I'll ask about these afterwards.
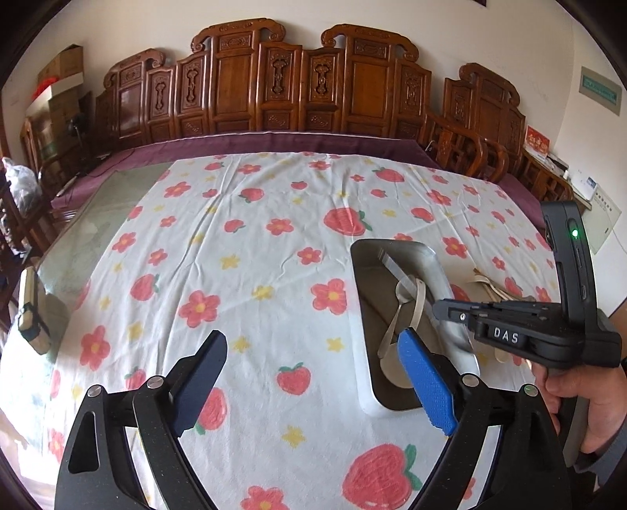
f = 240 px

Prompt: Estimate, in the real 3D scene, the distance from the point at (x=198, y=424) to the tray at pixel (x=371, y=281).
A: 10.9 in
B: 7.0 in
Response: A

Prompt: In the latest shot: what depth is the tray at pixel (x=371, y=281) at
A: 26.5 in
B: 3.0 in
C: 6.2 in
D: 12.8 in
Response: D

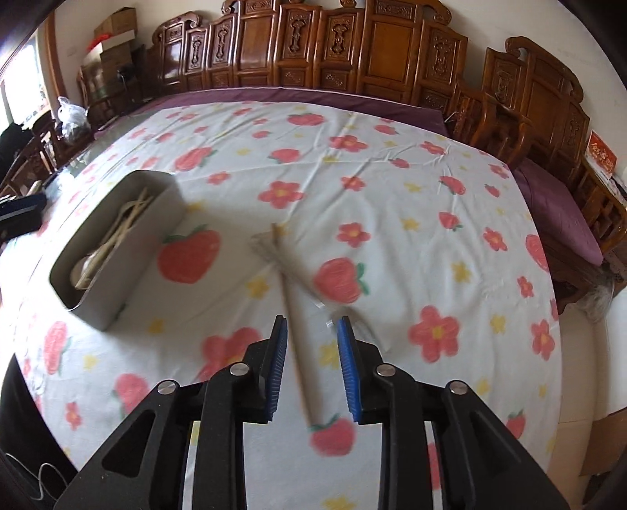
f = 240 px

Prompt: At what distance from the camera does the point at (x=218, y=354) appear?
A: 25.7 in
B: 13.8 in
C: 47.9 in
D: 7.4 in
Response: D

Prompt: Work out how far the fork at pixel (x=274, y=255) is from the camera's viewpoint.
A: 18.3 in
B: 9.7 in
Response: B

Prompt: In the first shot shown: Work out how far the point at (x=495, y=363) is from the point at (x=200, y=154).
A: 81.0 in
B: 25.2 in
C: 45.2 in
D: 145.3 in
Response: C

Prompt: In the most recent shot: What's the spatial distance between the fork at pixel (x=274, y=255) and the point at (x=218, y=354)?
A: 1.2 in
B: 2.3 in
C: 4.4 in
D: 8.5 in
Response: C

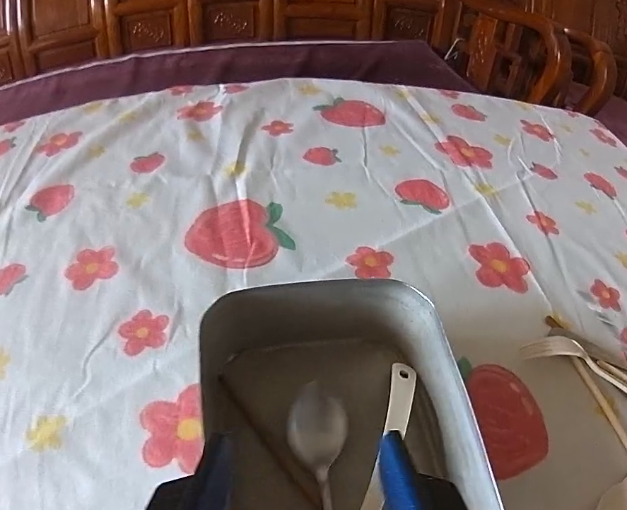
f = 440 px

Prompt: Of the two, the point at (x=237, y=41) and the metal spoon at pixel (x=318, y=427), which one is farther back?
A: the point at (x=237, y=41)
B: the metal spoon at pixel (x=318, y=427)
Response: A

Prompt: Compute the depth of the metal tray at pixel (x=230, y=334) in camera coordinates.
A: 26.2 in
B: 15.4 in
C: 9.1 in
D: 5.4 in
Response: C

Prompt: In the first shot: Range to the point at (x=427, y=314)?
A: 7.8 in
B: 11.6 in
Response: B

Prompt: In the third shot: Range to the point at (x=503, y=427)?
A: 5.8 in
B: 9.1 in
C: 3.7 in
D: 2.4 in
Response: B

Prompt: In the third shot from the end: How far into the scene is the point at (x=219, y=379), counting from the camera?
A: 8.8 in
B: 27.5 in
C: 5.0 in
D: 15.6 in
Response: A

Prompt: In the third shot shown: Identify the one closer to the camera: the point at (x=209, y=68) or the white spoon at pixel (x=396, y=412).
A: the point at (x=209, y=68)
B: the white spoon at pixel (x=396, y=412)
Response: B

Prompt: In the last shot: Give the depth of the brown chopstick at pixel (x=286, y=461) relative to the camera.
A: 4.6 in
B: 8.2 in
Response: B

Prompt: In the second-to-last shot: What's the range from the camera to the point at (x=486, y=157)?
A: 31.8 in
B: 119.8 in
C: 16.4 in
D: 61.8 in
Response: C

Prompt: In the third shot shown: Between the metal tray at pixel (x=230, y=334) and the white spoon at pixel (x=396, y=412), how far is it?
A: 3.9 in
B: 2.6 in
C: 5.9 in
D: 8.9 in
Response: A

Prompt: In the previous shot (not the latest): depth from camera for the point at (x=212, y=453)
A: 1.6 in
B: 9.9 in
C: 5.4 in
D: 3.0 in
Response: A

